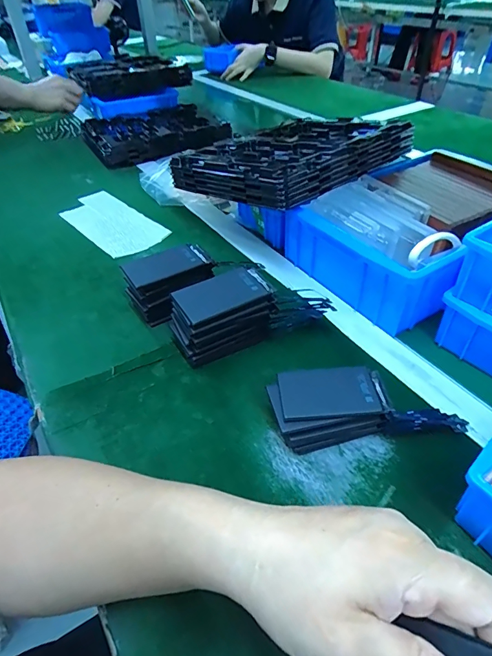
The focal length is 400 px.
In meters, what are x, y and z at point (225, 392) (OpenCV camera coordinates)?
(-0.019, 0.060, 0.369)

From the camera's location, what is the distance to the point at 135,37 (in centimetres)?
192.1

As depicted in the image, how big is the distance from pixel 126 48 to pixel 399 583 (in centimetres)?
234.3

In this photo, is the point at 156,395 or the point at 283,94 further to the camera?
the point at 283,94

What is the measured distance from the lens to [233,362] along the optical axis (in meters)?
0.397

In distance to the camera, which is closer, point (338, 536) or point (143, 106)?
point (338, 536)

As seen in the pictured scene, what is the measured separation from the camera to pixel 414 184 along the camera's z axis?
59.4 cm

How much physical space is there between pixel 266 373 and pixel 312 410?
0.084 meters

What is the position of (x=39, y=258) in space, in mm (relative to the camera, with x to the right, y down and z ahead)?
(-276, -92, 530)

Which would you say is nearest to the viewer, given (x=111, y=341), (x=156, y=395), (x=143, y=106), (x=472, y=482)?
(x=472, y=482)

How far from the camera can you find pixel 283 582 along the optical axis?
0.518 feet

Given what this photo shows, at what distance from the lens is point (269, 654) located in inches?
8.98

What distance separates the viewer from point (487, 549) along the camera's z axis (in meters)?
0.259

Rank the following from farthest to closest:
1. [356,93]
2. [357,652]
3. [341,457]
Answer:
1. [356,93]
2. [341,457]
3. [357,652]

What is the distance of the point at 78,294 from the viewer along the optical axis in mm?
489

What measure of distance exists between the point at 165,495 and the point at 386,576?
4.42 inches

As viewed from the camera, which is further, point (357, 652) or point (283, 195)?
point (283, 195)

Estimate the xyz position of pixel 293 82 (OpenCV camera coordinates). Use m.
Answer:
(0.148, -0.759, 1.248)

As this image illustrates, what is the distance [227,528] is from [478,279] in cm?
29.8

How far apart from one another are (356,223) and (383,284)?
0.098 m

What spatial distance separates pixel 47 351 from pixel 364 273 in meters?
0.343

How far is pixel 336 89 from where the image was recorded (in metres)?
1.230

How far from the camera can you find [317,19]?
141.3 centimetres
